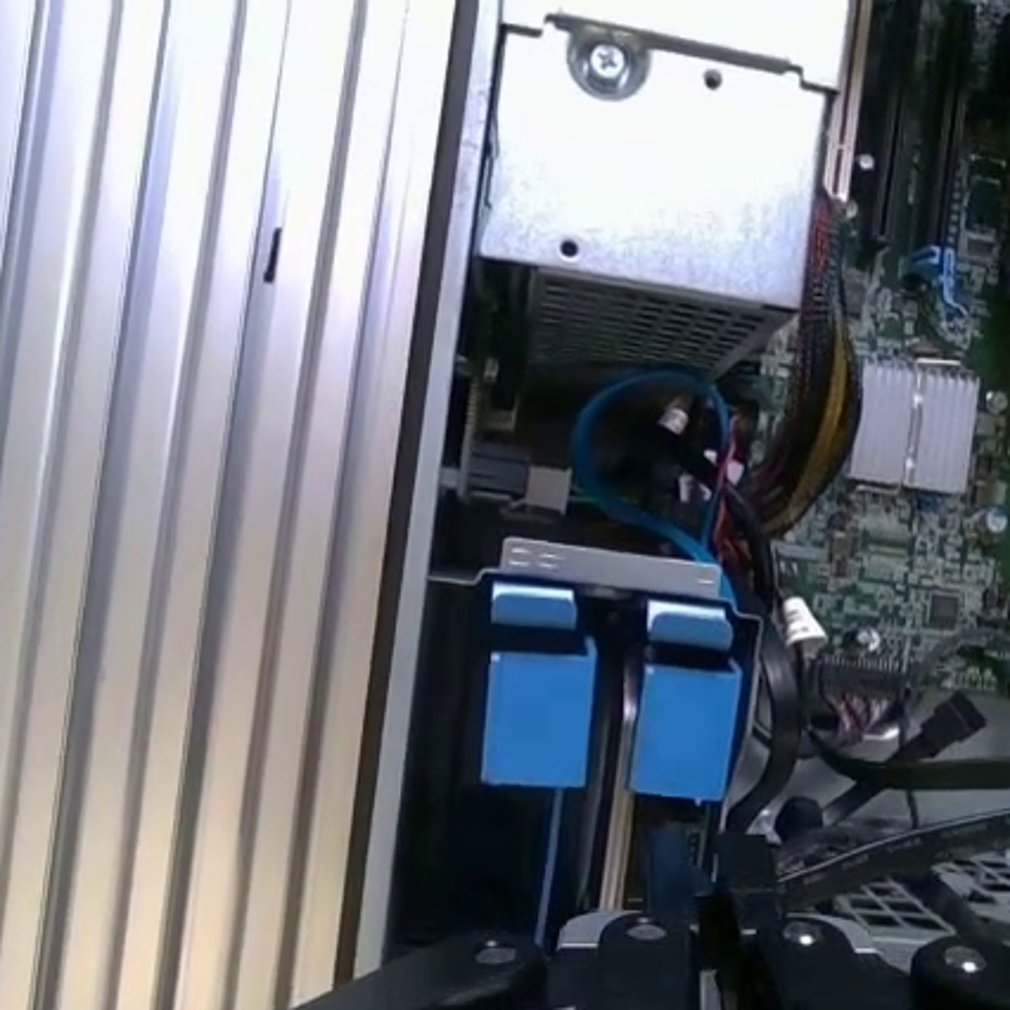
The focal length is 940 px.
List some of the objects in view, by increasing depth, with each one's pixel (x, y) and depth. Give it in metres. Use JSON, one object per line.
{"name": "silver metal power supply", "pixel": [655, 167], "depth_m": 0.176}
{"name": "black flat cable", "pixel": [781, 684], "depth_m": 0.226}
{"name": "blue cable", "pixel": [586, 477], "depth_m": 0.248}
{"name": "silver heatsink", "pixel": [918, 423], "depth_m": 0.326}

